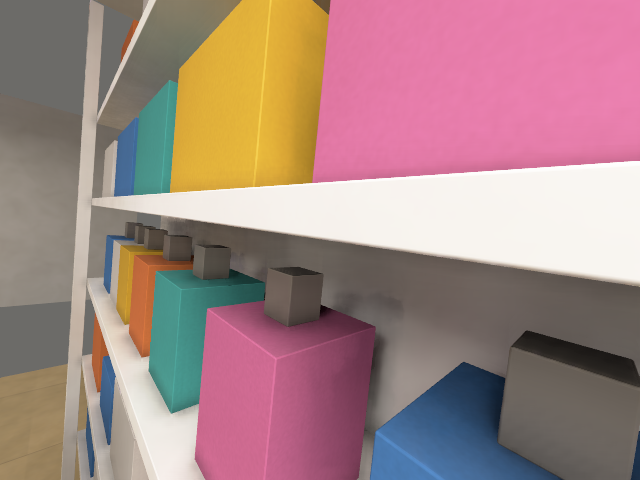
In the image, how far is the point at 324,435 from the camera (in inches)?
13.46

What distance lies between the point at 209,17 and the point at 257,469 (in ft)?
2.455

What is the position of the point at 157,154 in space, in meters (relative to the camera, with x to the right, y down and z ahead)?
(-0.343, -0.181, 0.570)

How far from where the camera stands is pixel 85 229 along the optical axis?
1.322 meters

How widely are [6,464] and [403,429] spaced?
9.713 ft

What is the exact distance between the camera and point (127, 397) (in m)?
0.543

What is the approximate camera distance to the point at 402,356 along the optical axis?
0.465 metres

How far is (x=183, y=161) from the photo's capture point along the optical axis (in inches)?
17.56

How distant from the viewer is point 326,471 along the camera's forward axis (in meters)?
0.353

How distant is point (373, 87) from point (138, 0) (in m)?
2.657

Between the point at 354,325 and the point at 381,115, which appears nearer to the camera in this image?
the point at 381,115

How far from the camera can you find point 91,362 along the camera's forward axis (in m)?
1.321

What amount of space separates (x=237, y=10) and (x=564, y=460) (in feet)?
1.657

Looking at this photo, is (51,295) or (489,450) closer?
(489,450)

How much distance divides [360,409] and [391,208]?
373 millimetres

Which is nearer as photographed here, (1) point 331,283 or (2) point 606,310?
(2) point 606,310

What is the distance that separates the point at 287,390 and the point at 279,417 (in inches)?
1.10

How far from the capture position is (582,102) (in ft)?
0.344

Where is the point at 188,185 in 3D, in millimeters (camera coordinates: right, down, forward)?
(-207, -86, 424)

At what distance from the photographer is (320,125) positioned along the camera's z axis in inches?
8.33

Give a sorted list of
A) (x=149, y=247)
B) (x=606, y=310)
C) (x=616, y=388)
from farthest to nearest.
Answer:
(x=149, y=247) → (x=606, y=310) → (x=616, y=388)

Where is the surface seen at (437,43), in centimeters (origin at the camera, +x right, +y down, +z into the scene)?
(6.4, -10.7, 14.7)

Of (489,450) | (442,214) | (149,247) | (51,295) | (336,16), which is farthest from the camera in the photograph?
(51,295)
